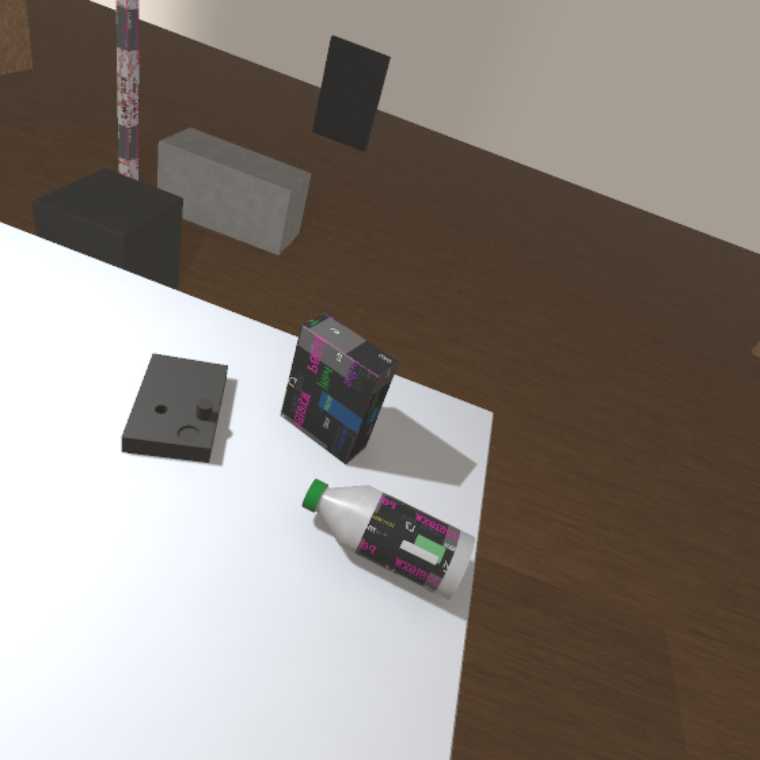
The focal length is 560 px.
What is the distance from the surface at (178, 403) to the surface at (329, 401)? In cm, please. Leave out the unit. 16
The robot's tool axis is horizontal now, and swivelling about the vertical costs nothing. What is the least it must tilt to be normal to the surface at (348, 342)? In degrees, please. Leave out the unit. 90
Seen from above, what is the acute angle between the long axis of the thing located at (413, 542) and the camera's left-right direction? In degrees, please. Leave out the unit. 20
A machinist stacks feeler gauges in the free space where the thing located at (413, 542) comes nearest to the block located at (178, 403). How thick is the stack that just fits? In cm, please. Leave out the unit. 11
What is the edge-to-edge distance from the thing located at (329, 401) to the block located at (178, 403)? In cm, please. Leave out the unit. 7
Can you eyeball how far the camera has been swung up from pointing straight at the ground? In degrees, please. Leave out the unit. 52
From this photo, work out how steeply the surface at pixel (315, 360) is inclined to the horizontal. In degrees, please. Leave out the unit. 90
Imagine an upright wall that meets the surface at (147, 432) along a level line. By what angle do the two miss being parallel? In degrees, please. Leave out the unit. 89
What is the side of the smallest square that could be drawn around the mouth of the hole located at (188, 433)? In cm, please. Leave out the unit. 2
